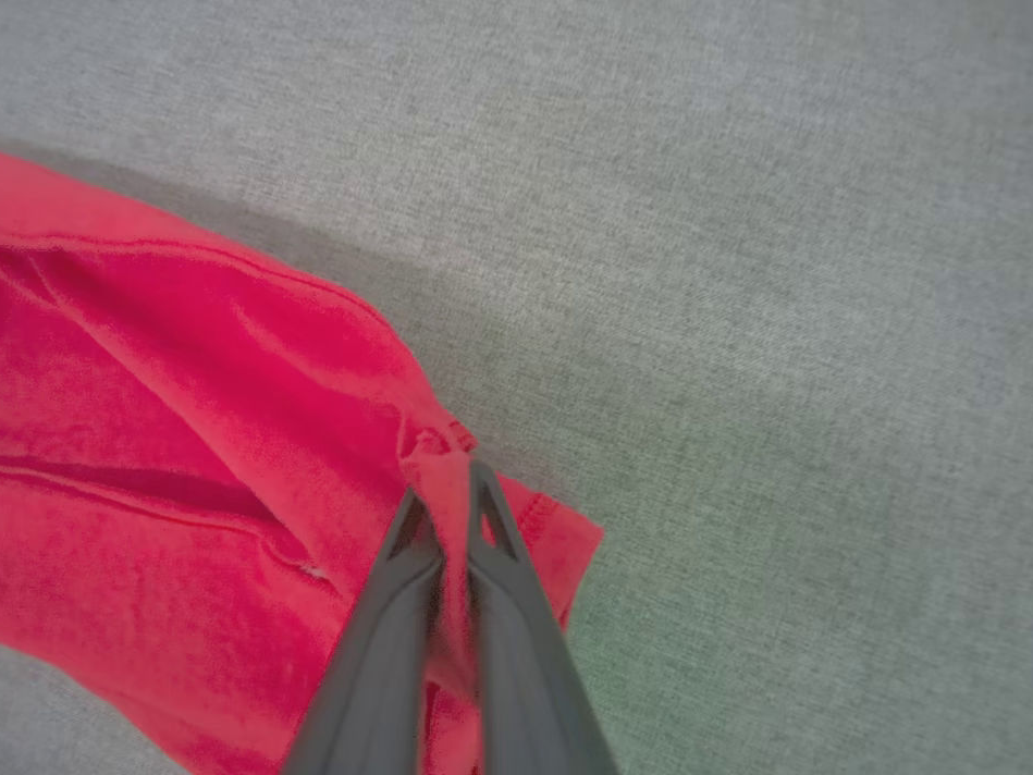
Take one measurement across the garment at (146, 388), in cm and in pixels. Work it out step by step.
Actual size ≈ 13.3 cm
Endpoints: (34, 654), (212, 234)
Apparent size = √((212 - 34)² + (654 - 234)²) = 456 px
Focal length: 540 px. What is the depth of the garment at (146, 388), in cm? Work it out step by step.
Distance from the camera = focal length · actual size / apparent size = 540 · 13.3 / 456 = 15.8 cm
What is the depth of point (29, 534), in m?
0.162
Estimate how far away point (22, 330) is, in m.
0.177
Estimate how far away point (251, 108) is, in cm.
19.6
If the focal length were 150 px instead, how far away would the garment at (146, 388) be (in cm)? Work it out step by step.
Distance from the camera = focal length · actual size / apparent size = 150 · 13.3 / 456 = 4.4 cm
